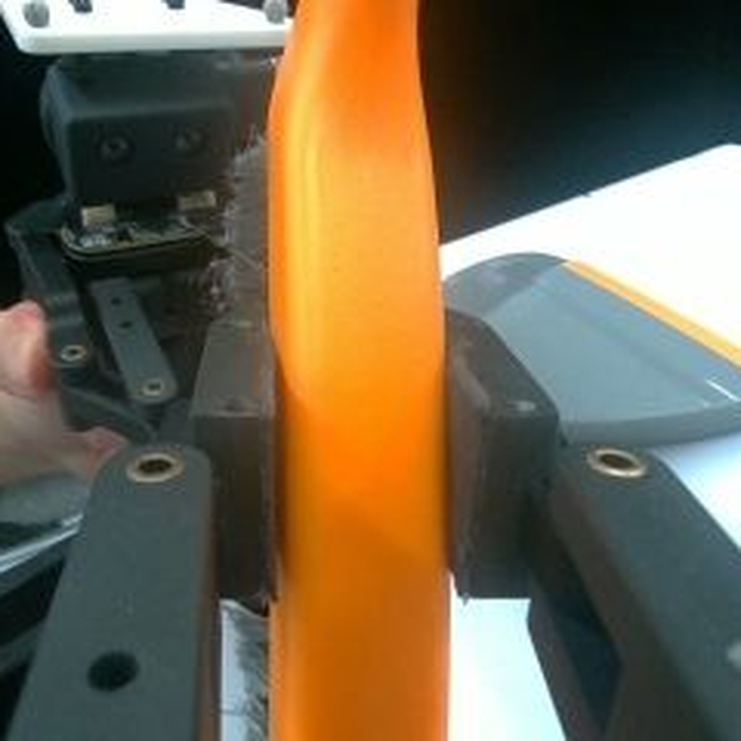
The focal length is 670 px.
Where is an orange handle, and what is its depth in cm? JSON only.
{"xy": [362, 609], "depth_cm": 8.5}
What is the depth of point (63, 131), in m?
0.160
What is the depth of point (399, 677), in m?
0.085
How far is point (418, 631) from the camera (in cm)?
8.6
